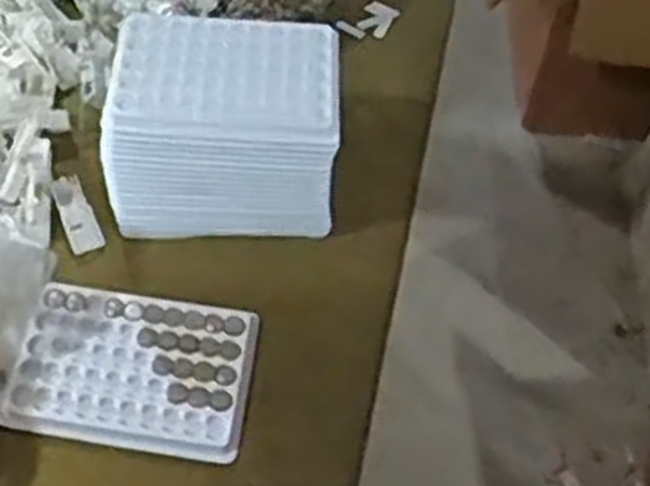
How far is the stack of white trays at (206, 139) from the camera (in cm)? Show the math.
Opposite edges: (100, 125), (340, 125)
Real size: about 14.4 cm
Size in the image = 340 - 100 = 240 px
Focal length: about 990 px
Distance from the camera = focal length * real size / size in the image = 990 * 14.4 / 240 = 59.4 cm
